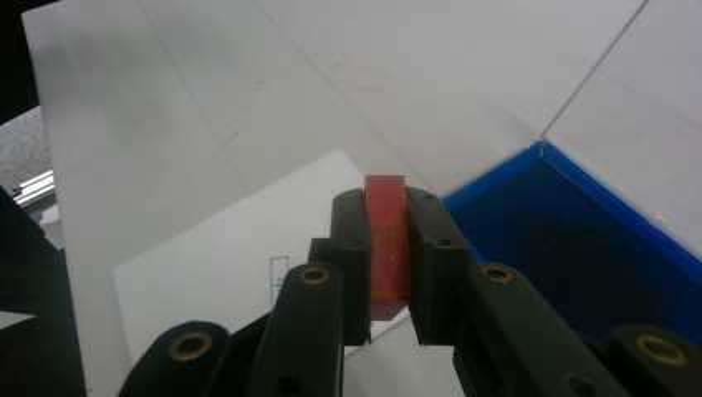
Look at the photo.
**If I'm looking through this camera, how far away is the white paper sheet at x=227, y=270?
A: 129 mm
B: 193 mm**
B: 193 mm

